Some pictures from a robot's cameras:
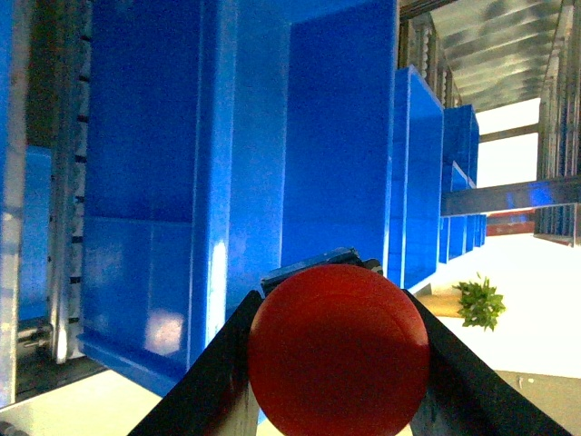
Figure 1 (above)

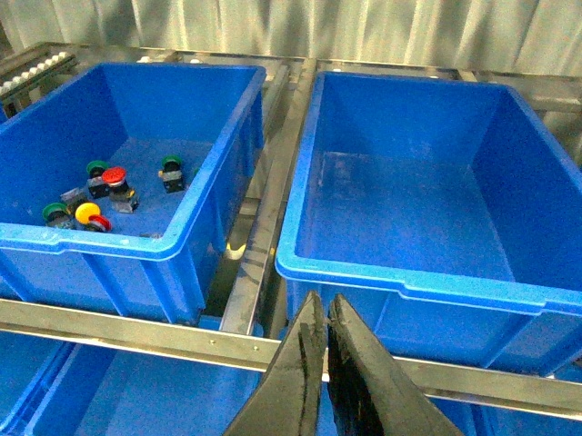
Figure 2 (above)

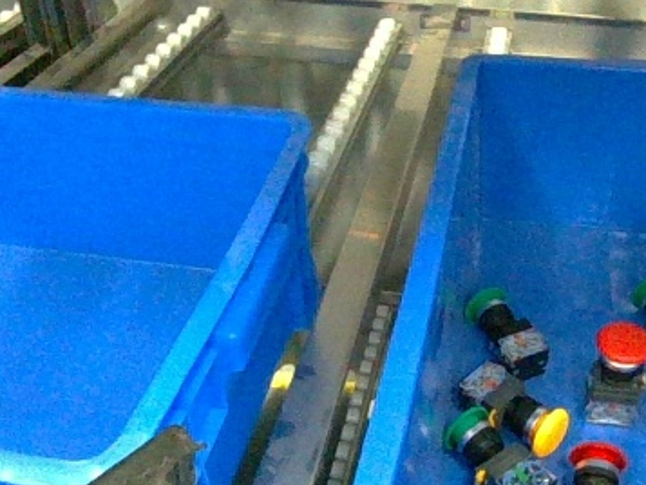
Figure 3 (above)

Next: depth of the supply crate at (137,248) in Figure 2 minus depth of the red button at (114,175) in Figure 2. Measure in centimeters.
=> Approximately -26.9 cm.
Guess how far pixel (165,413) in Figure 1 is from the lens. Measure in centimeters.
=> Approximately 6.1 cm.
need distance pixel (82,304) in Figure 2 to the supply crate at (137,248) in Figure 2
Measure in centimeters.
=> Approximately 19.5 cm.
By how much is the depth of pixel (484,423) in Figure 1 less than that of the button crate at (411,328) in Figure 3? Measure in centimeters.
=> 32.7 cm.
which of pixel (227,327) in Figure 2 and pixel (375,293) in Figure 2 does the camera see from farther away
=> Pixel (227,327) in Figure 2.
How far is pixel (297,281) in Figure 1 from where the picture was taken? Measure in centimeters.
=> Approximately 7.6 cm.
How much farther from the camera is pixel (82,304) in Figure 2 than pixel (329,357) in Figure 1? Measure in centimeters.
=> 40.4 cm.
